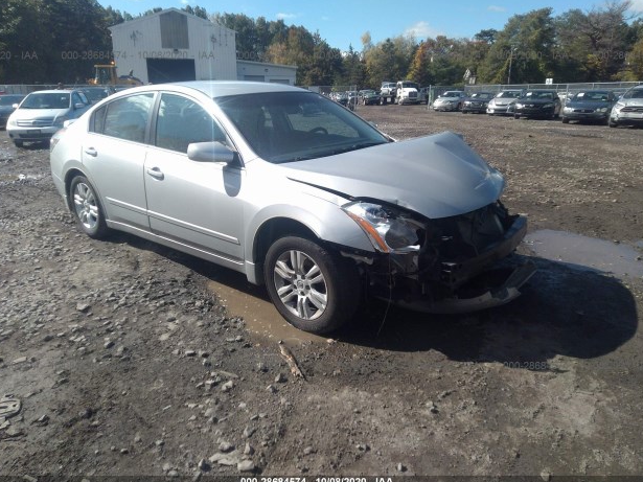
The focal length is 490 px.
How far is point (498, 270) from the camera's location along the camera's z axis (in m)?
3.83

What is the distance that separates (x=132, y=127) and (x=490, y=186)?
3450mm

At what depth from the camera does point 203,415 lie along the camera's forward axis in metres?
2.78

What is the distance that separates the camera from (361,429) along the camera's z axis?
2.67 m

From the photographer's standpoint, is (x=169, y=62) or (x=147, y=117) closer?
(x=147, y=117)

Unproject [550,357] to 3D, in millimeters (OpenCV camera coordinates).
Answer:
(1551, 786, 3296)

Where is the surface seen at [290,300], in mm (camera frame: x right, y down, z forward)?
(-239, 453, 3693)

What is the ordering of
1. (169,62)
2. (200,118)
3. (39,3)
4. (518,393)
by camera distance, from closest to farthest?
(518,393)
(200,118)
(169,62)
(39,3)

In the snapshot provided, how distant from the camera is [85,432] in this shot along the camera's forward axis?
2.67 metres

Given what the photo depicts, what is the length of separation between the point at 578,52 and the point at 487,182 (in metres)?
79.0

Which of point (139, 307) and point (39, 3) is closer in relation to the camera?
point (139, 307)

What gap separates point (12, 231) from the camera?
613 centimetres

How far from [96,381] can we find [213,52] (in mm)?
46072

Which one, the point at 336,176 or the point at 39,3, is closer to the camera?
the point at 336,176

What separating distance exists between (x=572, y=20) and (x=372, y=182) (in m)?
85.3

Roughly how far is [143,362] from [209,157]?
1.57m

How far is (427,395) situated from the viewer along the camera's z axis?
9.65 ft

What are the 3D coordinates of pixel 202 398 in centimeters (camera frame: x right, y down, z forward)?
(-72, 95, 293)

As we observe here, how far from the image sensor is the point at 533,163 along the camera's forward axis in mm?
10717

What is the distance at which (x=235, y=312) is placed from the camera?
4.00m

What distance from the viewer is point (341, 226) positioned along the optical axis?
10.6 feet

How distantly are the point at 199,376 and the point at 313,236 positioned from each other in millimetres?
1208

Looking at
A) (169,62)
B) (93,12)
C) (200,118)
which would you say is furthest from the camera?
(93,12)
